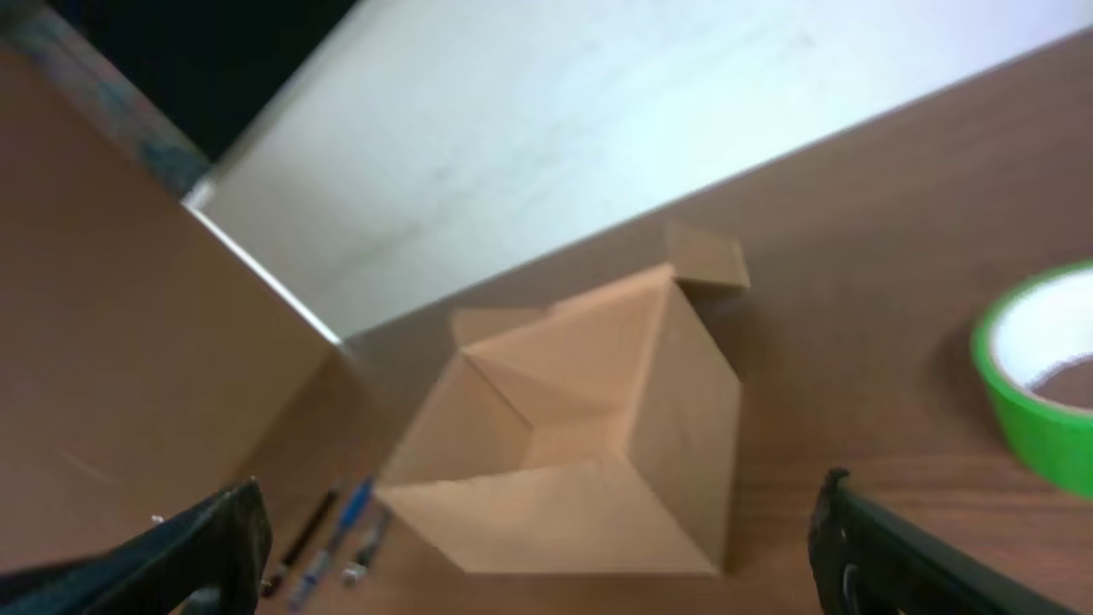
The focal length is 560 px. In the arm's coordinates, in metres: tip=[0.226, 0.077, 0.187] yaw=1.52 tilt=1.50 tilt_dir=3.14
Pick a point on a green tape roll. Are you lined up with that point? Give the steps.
Green tape roll: at (1034, 332)
Going straight down, the gripper lands: below the image
Error right in the image: about 0.150 m
Error up in the image: about 0.147 m
Image right, in the arm's axes = (cos(yaw), sin(yaw)) = (cos(1.52), sin(1.52)) = (0.051, 0.999)
Image up, in the arm's axes = (-sin(yaw), cos(yaw)) = (-0.999, 0.051)
Move = error right * image right + error up * image up = 0.150 * (0.051, 0.999) + 0.147 * (-0.999, 0.051) = (-0.139, 0.157) m
Goal = tip + move = (0.226, 0.077) + (-0.139, 0.157) = (0.087, 0.234) m
Distance to move = sqrt((-0.139)^2 + 0.157^2) = 0.210 m
Lined up (within 0.02 m)? 0.210 >= 0.02, so no
